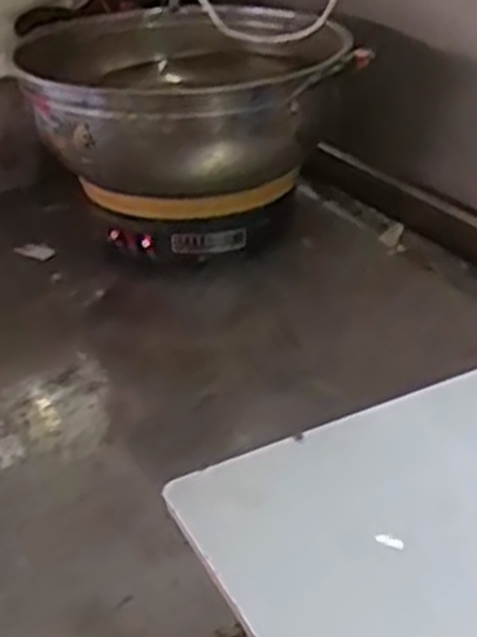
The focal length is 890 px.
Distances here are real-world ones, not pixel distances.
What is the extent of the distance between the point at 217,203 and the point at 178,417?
0.250m

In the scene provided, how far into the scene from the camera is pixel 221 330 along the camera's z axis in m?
0.800

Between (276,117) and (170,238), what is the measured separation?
0.514 feet

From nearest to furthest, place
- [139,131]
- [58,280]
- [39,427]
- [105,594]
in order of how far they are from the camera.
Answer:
[105,594] → [39,427] → [139,131] → [58,280]

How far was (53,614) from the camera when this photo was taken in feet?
1.710

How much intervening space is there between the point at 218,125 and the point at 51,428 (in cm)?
29.6

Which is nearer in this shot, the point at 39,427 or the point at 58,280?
the point at 39,427

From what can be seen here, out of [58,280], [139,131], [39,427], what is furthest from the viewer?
[58,280]

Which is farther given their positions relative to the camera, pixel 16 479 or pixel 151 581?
pixel 16 479

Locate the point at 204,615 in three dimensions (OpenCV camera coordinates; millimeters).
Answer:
(-20, 171, 507)

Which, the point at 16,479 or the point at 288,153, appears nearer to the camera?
the point at 16,479

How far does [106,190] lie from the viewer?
85.2 centimetres

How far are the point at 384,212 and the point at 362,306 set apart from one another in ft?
0.778

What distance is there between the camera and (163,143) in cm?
77.8

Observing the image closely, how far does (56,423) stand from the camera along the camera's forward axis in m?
0.678

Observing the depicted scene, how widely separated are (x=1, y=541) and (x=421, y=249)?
22.37 inches

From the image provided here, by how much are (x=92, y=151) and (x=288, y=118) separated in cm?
17.2

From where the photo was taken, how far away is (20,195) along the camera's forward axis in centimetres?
105.0

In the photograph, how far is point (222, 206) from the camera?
33.53 inches

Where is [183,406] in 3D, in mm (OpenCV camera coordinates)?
(-43, 69, 693)

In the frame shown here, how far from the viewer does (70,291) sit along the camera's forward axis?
83.9 cm

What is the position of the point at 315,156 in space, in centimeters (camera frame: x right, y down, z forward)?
(8.1, -17.0, 93.2)

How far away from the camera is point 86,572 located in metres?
0.551
